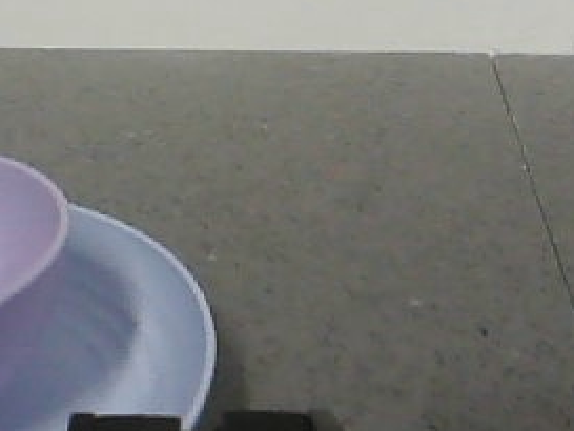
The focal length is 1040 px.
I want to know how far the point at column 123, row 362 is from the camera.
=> Roughly 306 mm from the viewpoint.
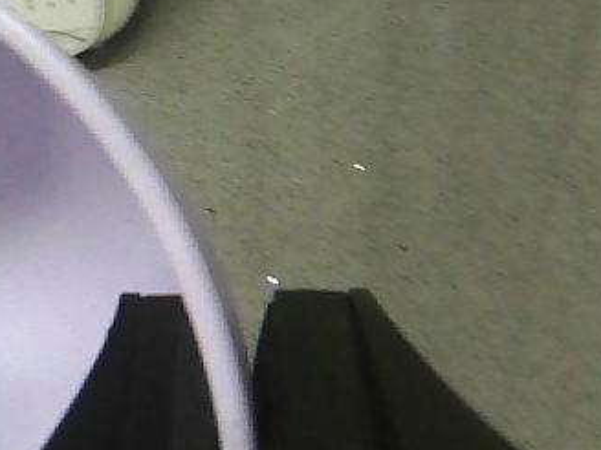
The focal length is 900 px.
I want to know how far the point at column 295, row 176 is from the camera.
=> Roughly 615 mm from the viewpoint.
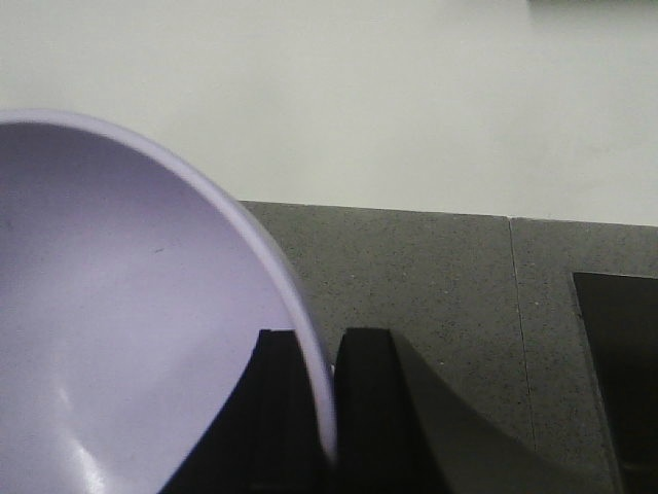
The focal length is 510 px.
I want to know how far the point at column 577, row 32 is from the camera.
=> Roughly 529 mm from the viewpoint.
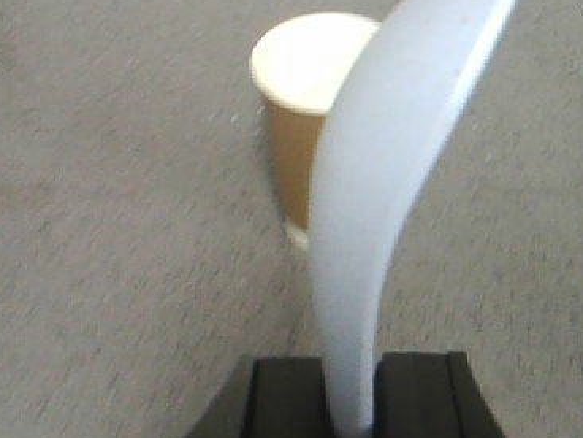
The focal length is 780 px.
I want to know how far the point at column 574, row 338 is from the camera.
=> Roughly 457 mm from the viewpoint.
